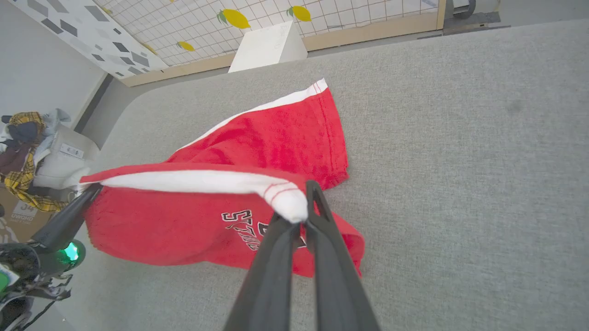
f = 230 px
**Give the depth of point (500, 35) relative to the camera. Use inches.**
roughly 9.5 in

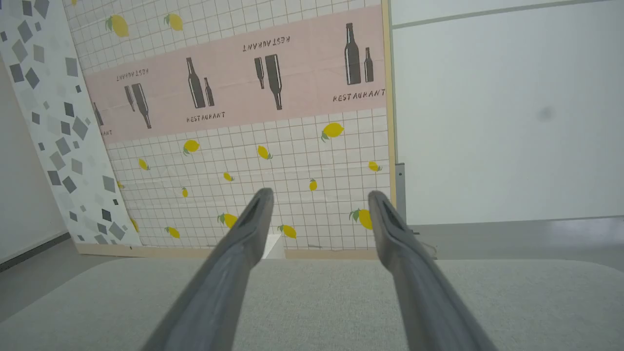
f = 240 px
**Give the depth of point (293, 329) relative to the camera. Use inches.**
roughly 11.9 in

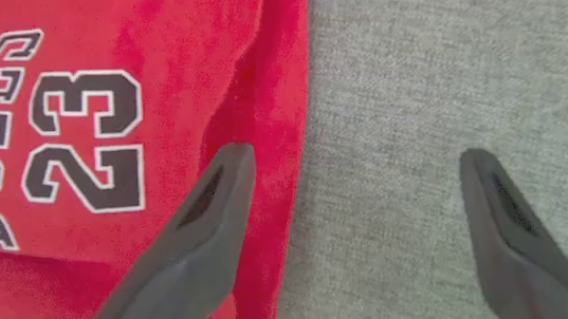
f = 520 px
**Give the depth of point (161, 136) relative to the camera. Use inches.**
roughly 5.3 in

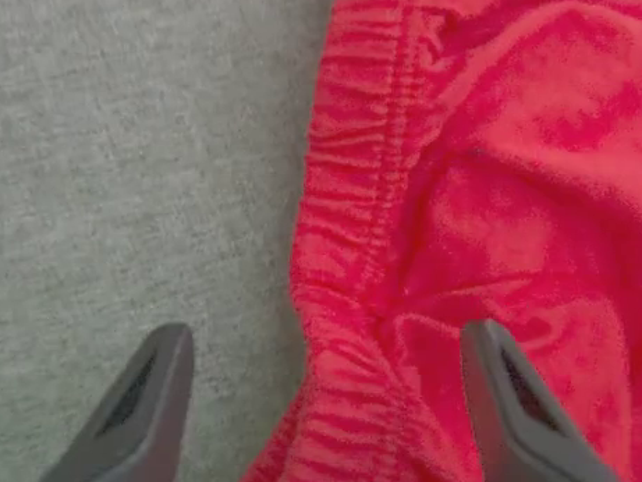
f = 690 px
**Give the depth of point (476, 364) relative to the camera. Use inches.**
roughly 3.8 in

